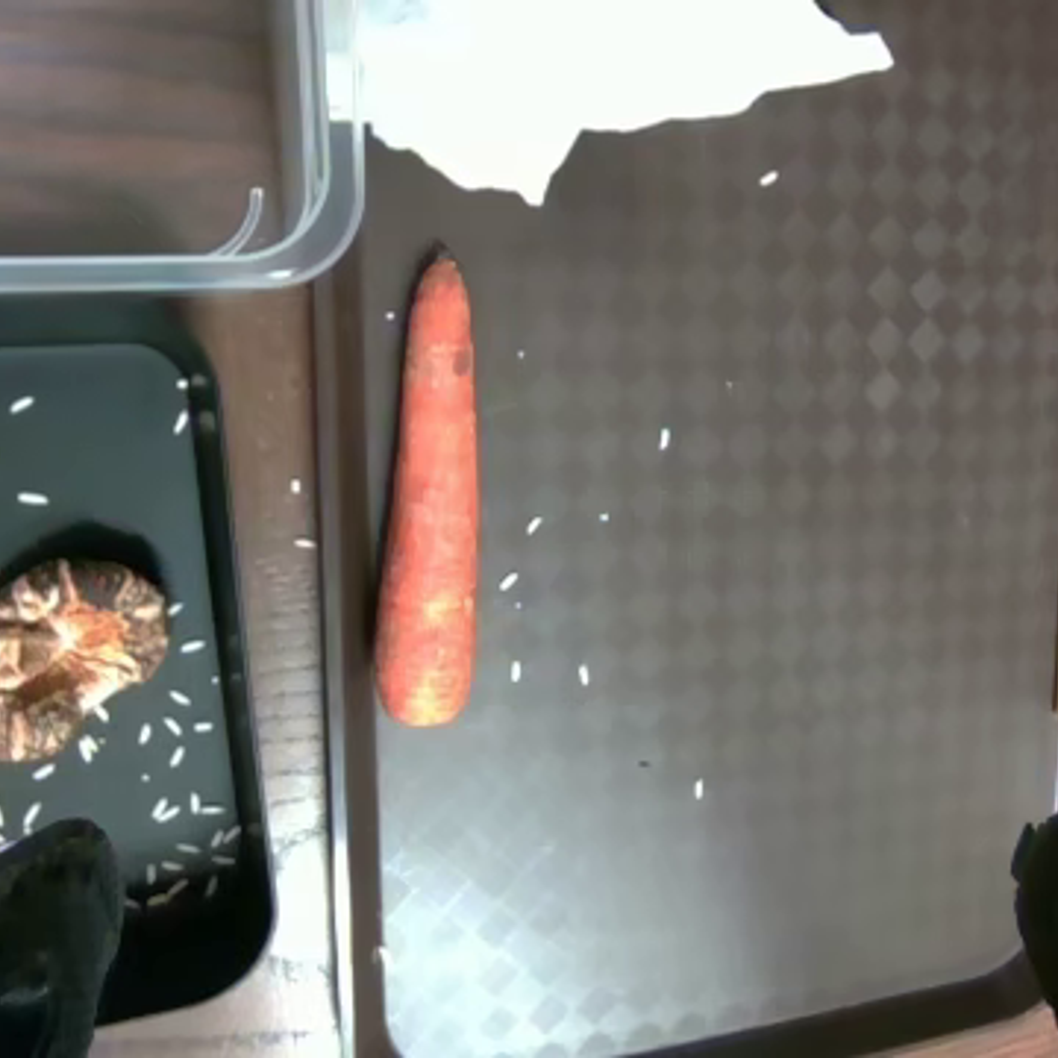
[request] What's the camera's distance to the black tray? (in centimetres) A rough figure will do. Tell me briefly.
[reply] I'd say 26 centimetres.
[request] I want to know how far the brown scrap is from the camera. (in centimetres) A rough figure will do. Tell me briefly.
[reply] The camera is 25 centimetres from the brown scrap.
[request] 1 centimetre: is the carrot wider than that?
[reply] Yes.
[request] Along its longest axis, how long is the carrot? (in centimetres) A rough figure will do. Tell me briefly.
[reply] It's about 14 centimetres long.
